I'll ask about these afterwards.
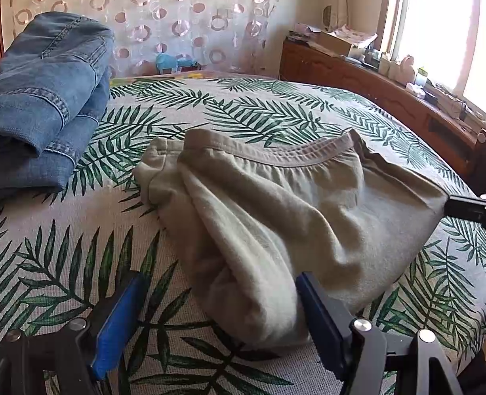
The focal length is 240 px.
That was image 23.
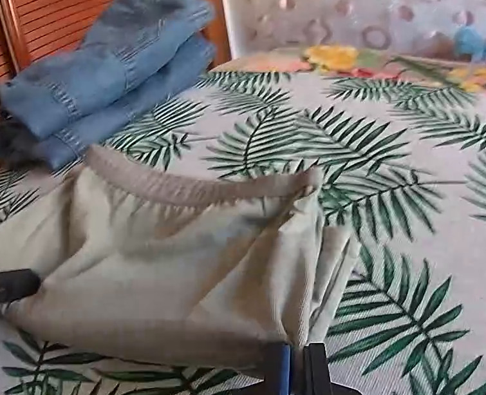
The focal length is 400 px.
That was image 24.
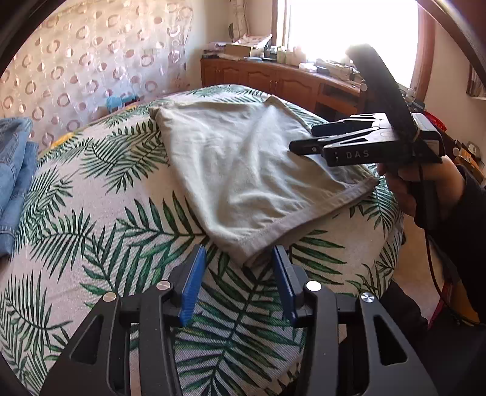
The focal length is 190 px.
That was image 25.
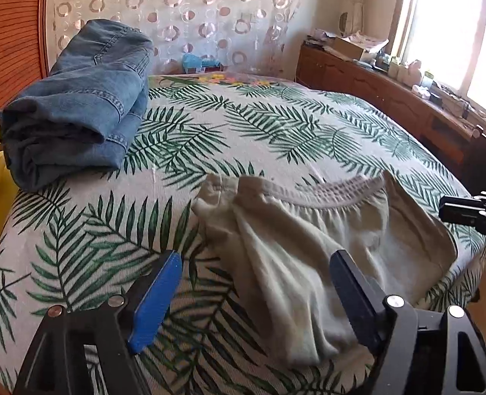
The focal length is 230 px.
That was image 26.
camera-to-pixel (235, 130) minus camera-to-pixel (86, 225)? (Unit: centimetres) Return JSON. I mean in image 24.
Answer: {"answer_cm": 13.0}
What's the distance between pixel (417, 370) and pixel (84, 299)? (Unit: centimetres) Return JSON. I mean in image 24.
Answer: {"answer_cm": 15.7}
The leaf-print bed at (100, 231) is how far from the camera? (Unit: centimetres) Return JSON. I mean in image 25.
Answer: {"answer_cm": 13.0}
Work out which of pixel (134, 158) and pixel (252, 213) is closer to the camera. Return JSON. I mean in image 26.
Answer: {"answer": "pixel (252, 213)"}
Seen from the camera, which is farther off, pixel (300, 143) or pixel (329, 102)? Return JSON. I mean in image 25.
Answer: {"answer": "pixel (329, 102)"}
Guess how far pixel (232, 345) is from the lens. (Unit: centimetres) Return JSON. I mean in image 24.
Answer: {"answer_cm": 13.7}
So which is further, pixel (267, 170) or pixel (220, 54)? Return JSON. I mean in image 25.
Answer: {"answer": "pixel (220, 54)"}
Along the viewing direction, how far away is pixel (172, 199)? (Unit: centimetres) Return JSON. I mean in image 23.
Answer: {"answer_cm": 13.2}
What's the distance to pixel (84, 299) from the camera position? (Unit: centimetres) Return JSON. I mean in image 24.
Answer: {"answer_cm": 18.3}
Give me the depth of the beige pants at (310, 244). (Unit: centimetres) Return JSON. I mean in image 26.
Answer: {"answer_cm": 13.5}
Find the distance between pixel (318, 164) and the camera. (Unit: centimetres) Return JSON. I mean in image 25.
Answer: {"answer_cm": 18.2}
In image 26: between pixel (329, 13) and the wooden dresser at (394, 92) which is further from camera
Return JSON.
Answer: {"answer": "pixel (329, 13)"}
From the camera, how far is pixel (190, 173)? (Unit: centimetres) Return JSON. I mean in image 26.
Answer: {"answer_cm": 22.2}
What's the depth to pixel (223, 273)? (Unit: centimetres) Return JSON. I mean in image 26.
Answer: {"answer_cm": 15.5}
